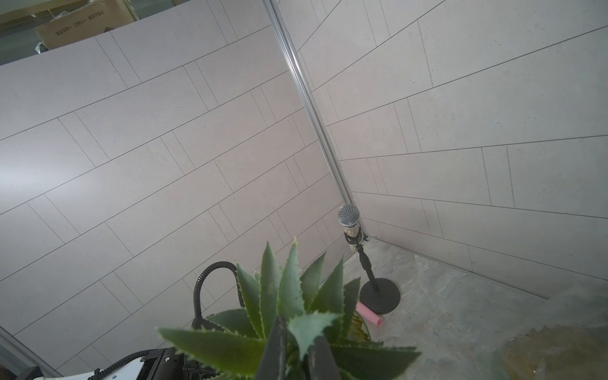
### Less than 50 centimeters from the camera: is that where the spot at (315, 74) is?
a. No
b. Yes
a.

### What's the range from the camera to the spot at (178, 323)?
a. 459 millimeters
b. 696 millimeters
b.

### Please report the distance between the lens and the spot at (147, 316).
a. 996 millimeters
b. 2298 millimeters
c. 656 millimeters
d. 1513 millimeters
c.

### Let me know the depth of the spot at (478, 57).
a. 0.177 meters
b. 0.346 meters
b.

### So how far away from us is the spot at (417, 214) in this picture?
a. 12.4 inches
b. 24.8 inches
b.

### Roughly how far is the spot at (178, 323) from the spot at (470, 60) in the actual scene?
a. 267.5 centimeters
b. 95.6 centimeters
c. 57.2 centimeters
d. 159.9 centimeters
b.

